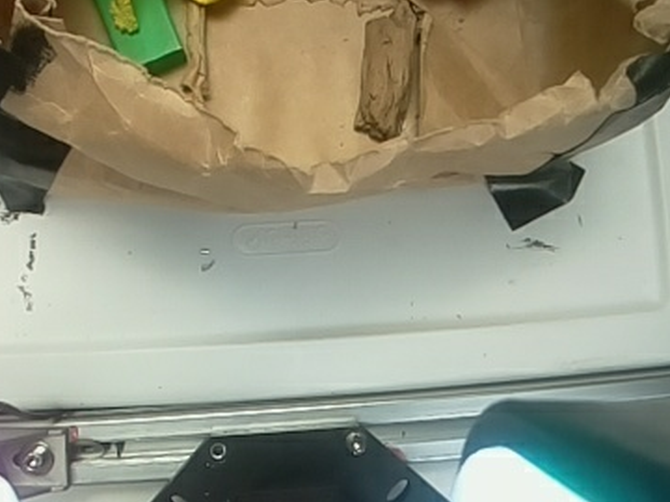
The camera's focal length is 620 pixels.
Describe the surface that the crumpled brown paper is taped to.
A smooth white plastic surface
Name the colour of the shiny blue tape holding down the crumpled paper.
The tape is black, not blue
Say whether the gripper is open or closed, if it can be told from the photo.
Can't tell from this view
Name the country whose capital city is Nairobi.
Nairobi is the capital of Kenya.
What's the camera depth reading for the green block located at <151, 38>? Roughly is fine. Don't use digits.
twenty-six centimetres
